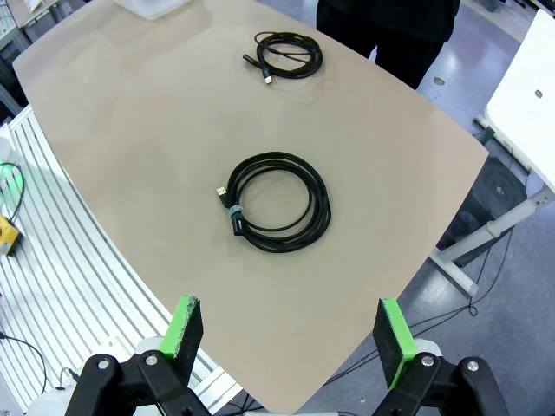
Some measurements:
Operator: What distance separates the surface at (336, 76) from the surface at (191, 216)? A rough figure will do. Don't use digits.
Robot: fifteen inches
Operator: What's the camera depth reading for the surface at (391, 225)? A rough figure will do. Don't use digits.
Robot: eighteen inches
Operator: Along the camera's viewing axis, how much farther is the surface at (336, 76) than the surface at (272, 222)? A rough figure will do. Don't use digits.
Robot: four inches
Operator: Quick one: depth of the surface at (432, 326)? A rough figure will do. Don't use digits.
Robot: forty-eight inches
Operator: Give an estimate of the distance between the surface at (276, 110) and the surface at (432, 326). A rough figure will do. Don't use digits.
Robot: forty-seven inches
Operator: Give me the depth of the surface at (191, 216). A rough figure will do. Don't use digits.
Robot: eighteen inches
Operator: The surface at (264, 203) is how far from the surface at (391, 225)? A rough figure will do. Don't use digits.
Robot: eight inches
